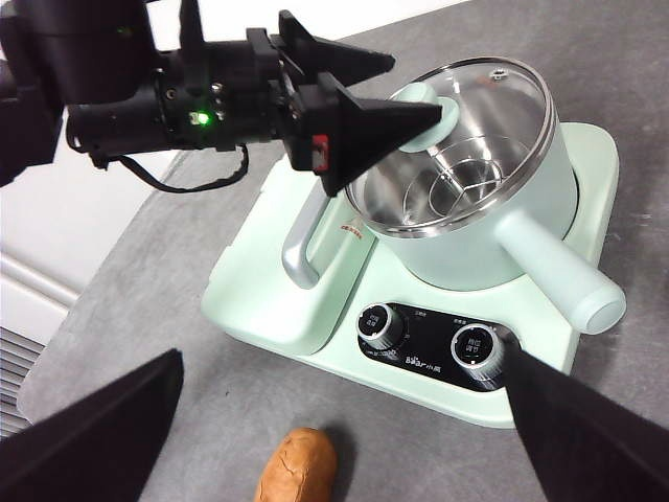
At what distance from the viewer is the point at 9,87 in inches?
9.28

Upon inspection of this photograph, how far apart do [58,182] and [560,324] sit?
1433mm

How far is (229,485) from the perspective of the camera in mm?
456

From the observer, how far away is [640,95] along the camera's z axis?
1.443 feet

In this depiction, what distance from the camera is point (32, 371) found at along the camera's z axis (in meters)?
0.800

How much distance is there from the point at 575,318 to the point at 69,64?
0.285 metres

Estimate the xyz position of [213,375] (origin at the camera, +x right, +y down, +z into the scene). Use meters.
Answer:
(-0.151, 0.148, 0.552)

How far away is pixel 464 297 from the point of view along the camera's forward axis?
0.362 metres

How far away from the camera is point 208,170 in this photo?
2.811 feet

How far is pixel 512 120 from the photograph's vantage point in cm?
32.2

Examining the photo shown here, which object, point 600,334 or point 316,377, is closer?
point 600,334

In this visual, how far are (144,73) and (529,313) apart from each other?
28.3cm

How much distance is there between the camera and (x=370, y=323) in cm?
37.2

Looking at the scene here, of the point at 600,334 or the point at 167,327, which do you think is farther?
the point at 167,327

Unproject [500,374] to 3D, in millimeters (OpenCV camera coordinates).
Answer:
(104, 83, 314)

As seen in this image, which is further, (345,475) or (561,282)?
(345,475)

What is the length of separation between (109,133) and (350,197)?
0.540 feet
